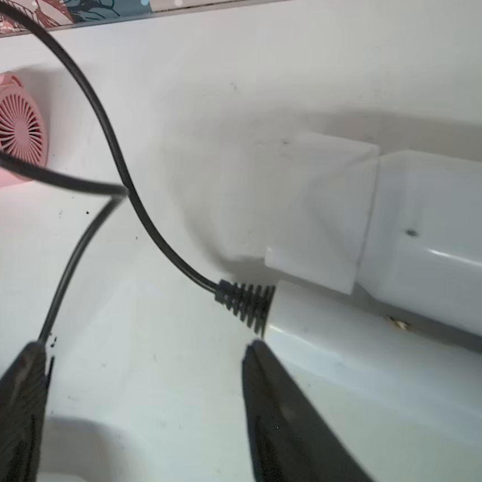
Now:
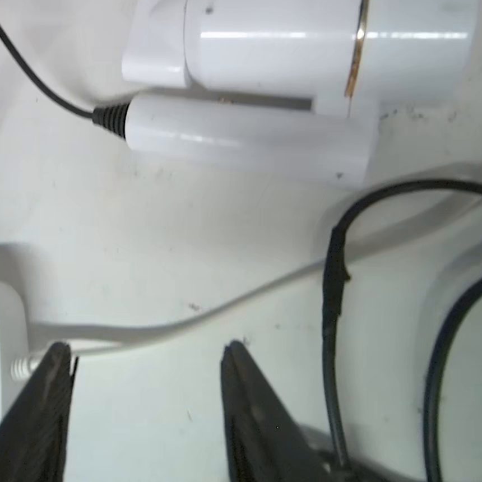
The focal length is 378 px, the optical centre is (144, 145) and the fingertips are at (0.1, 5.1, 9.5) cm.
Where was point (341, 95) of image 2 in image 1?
out of view
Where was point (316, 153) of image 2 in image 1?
out of view
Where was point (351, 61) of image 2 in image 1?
out of view
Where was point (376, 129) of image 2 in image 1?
out of view
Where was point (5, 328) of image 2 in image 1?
out of view
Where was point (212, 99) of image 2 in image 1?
[382, 315]
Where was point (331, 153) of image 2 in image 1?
out of view
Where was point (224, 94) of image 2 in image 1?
[396, 311]
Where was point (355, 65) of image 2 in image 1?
out of view
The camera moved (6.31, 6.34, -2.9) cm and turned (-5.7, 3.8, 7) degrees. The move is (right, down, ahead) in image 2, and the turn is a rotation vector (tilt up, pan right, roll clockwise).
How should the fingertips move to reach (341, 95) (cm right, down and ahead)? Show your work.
Match in image 1: out of view, so can't triangulate
Estimated depth: about 17.7 cm
Right of the camera = (x - centre x) * depth / focal length = (341 - 144) * 17.7 / 378 = 9.2 cm
Down from the camera = (y - centre y) * depth / focal length = (95 - 145) * 17.7 / 378 = -2.3 cm
From the fingertips = (right, down, depth) - fingertips = (9.2, -2.3, 17.7) - (0.1, 5.1, 9.5) = (9.1, -7.4, 8.2) cm
Is that point where the fingertips would close? no
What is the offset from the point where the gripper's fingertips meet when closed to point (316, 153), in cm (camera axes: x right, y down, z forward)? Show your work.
Match in image 1: out of view, so can't triangulate
Estimated depth: about 17.8 cm
Right of the camera = (x - centre x) * depth / focal length = (316 - 144) * 17.8 / 378 = 8.1 cm
Down from the camera = (y - centre y) * depth / focal length = (153 - 145) * 17.8 / 378 = 0.4 cm
From the fingertips = (right, down, depth) - fingertips = (8.1, 0.4, 17.8) - (0.1, 5.1, 9.5) = (8.0, -4.7, 8.3) cm
Is that point where the fingertips would close? no
